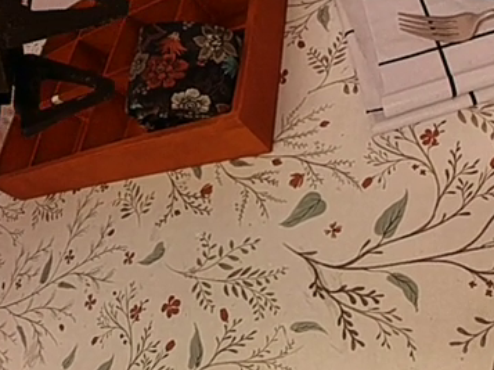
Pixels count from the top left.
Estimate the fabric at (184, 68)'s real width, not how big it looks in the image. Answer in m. Around 0.076 m, I'd say.
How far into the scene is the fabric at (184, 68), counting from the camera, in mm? About 323 mm from the camera.
